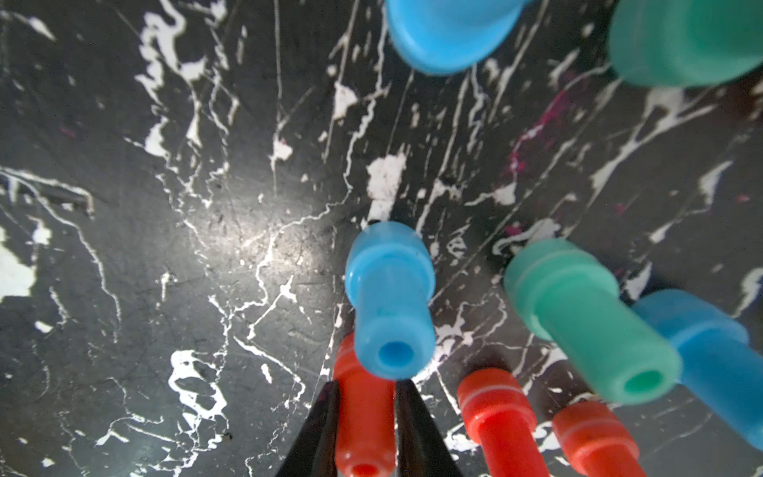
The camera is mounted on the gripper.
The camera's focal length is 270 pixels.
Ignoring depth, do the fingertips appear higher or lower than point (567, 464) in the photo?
Higher.
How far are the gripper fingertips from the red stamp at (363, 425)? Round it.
Roughly 2 cm.
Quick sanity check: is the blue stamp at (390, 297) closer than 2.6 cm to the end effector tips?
No.
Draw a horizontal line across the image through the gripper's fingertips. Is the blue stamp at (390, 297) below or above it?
Above.
